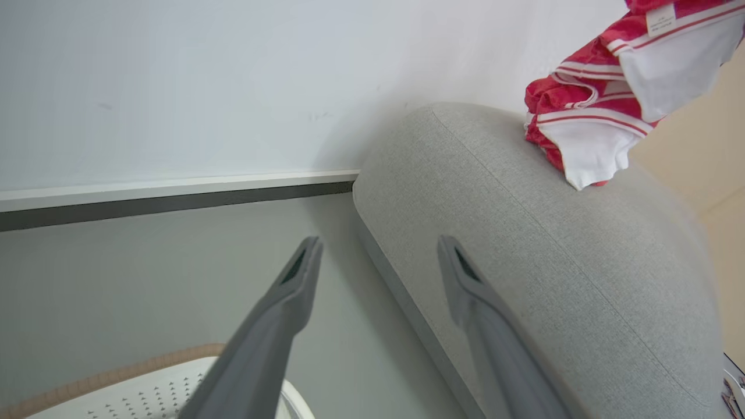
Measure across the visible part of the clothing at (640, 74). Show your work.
Physical size: about 12.3 cm
Edges: (601, 33), (674, 110)
Size in the image = sqrt((674 - 601)^2 + (110 - 33)^2) = 106 px
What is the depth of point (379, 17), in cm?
42.4
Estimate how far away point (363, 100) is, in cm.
53.8
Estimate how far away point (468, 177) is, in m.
0.39
